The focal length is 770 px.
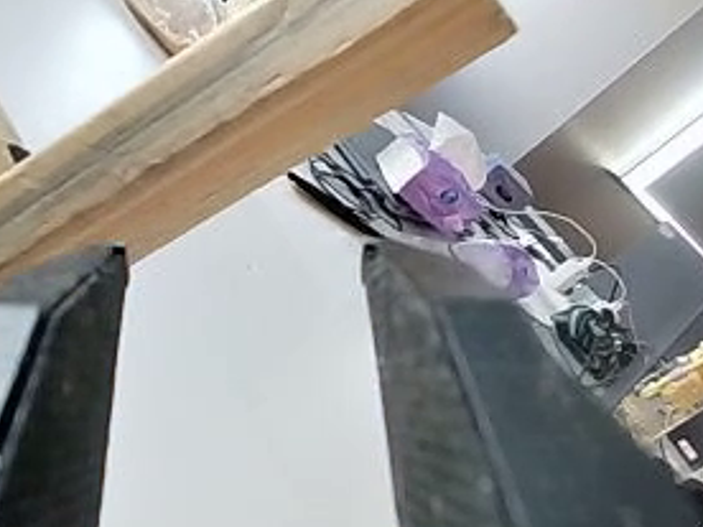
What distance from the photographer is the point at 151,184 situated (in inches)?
5.09

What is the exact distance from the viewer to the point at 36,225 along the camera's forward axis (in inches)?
5.27

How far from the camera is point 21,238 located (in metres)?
0.135

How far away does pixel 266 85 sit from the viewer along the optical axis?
121 millimetres

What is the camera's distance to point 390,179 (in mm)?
985

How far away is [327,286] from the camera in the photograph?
1.991 ft

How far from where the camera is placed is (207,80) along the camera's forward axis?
4.89 inches

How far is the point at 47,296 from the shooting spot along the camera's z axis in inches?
3.10

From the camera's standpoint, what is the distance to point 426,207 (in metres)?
0.995
